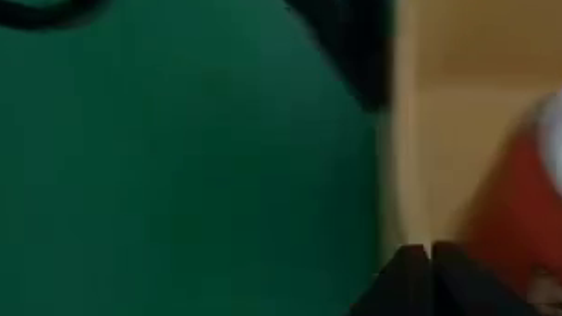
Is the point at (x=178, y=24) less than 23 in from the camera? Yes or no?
yes
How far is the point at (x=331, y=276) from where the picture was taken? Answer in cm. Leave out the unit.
25.3
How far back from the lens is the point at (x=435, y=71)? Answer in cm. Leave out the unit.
25.5
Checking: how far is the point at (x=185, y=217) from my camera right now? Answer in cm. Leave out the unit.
26.8
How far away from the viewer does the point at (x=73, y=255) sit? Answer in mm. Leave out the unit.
259
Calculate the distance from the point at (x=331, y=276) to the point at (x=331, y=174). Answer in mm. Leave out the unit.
50
